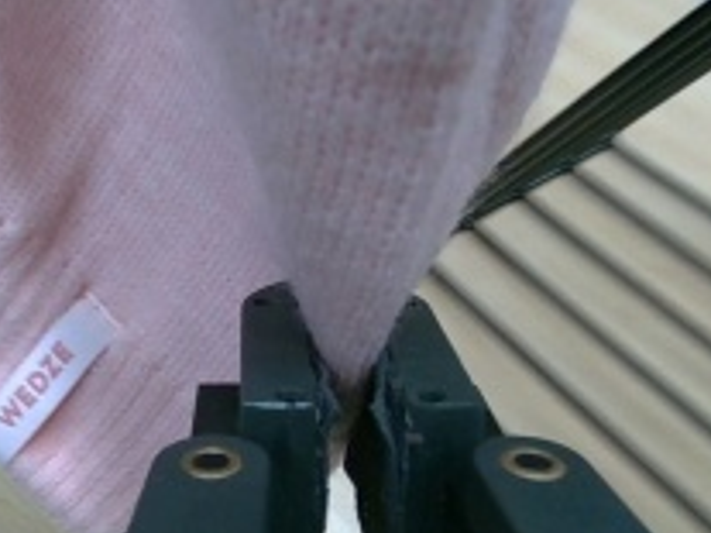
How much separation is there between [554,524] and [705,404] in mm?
252

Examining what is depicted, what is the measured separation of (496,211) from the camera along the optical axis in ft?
1.128

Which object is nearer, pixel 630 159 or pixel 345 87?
pixel 345 87

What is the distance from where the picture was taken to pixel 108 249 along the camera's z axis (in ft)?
0.465

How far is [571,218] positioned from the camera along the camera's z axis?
345mm

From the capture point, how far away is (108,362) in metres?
0.149

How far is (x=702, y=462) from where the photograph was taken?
0.270m

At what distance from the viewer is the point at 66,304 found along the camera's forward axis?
0.148 meters

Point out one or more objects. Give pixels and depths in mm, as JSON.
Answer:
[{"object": "white label", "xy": [42, 376], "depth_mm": 152}]

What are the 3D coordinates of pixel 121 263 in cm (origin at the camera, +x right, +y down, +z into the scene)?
(-4.5, -0.1, 14.1)

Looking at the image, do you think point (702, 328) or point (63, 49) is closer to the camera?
point (63, 49)

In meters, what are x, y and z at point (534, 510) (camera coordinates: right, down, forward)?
(0.015, 0.020, 0.064)

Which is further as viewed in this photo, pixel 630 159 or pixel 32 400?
pixel 630 159

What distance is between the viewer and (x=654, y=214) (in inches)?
13.75

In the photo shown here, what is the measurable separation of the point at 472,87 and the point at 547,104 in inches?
13.38

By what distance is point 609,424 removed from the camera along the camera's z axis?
277mm

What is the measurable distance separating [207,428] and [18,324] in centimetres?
8.5

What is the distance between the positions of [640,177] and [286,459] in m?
0.326
